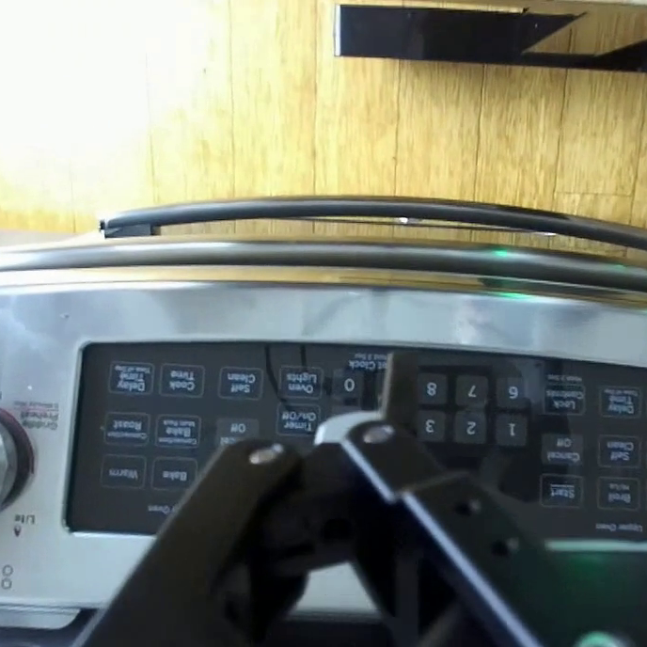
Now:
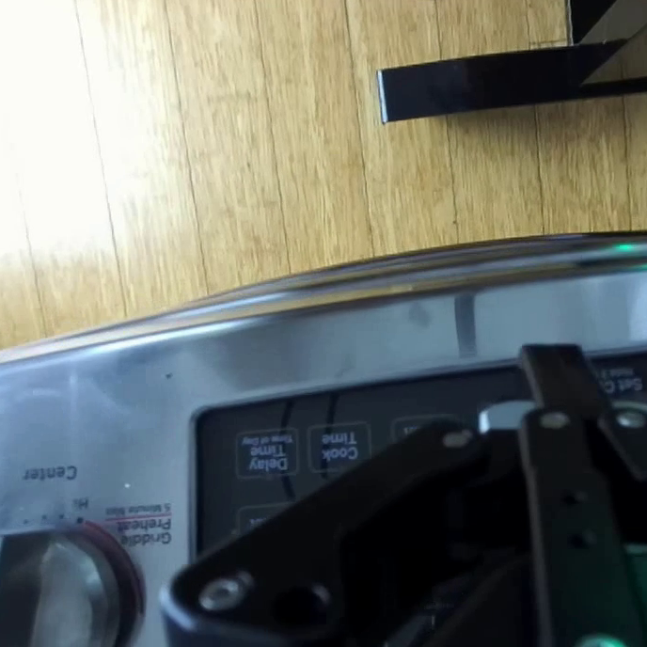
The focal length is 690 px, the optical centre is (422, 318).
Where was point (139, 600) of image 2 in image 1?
[31, 463]
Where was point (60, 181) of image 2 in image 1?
[17, 56]
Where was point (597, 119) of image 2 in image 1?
[540, 83]
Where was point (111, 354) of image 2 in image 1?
[26, 294]
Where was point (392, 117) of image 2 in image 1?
[344, 53]
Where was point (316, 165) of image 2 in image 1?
[270, 82]
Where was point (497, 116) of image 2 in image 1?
[448, 63]
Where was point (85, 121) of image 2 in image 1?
[46, 0]
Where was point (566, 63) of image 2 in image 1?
[513, 30]
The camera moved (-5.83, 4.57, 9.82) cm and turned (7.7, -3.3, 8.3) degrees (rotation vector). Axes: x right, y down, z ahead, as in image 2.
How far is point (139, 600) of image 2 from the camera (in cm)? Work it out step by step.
In image 1: (31, 463)
Lens distortion: small
Corrected for the turn = (31, 463) rotated by (-7.7, 3.3, -8.3) degrees = (98, 611)
Shift in x = 98 - 139 = -41 px
Pixels from centre = 98 - 422 = -324 px
Depth = (focal length * move right - pixels from centre * move ahead) / shift = (690 * (-5.83) - (-324) * 9.82) / (-41) = (-4022.7 - (-3181.68)) / (-41) = -841.02 / (-41) = 20.5 cm
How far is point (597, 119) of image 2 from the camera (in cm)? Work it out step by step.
In image 1: (540, 83)
Lens distortion: small
Corrected for the turn = (540, 83) rotated by (-7.7, 3.3, -8.3) degrees = (548, 164)
Shift in x = 548 - 597 = -49 px
Pixels from centre = 548 - 422 = 126 px
Depth = (focal length * move right - pixels from centre * move ahead) / shift = (690 * (-5.83) - 126 * 9.82) / (-49) = (-4022.7 - 1237.32) / (-49) = -5260.02 / (-49) = 107.3 cm
